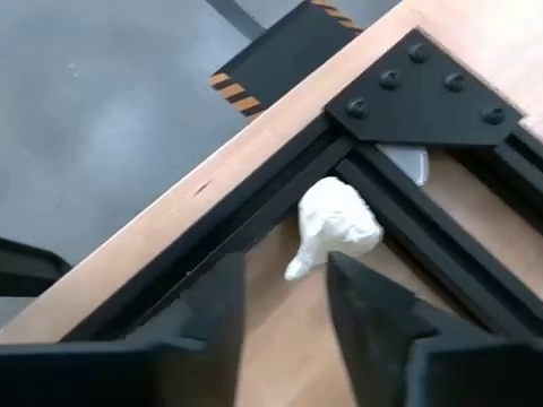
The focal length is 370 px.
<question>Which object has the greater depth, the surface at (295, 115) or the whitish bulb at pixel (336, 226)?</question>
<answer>The surface at (295, 115).</answer>
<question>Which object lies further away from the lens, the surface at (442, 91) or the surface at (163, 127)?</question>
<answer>The surface at (163, 127).</answer>
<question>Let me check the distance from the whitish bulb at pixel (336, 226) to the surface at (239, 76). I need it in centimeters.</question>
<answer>104.4 centimetres.</answer>
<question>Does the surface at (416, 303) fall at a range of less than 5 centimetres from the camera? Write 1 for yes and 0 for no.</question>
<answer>0</answer>
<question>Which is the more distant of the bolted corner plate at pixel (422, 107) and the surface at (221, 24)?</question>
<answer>The surface at (221, 24).</answer>
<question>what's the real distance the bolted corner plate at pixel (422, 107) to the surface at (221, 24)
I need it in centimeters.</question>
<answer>122.7 centimetres.</answer>
